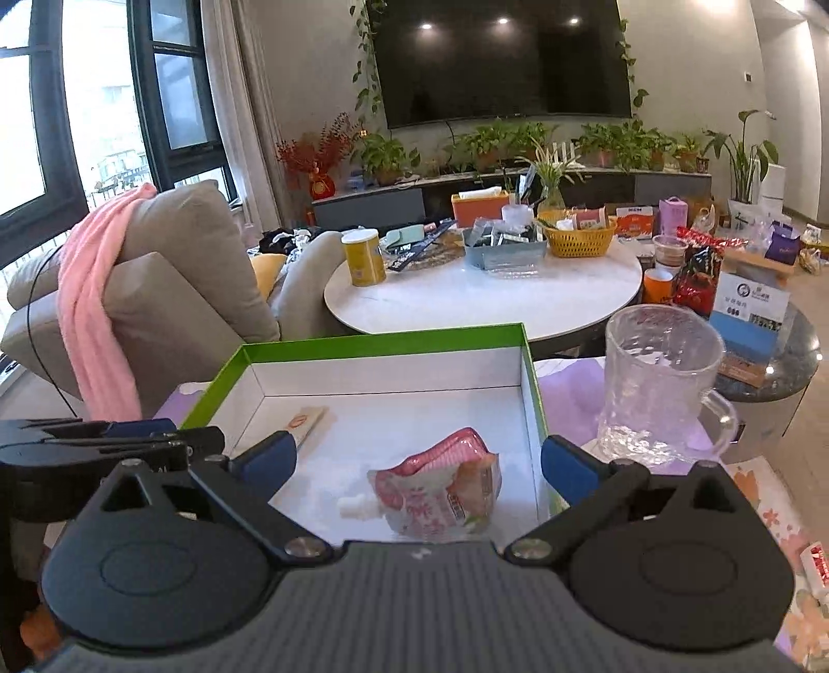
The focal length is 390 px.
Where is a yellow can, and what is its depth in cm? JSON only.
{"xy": [361, 244], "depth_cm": 82.0}
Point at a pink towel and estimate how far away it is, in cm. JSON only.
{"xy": [102, 370], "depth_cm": 39.3}
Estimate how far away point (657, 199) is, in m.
2.001
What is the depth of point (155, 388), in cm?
49.5
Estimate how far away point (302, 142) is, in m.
2.084
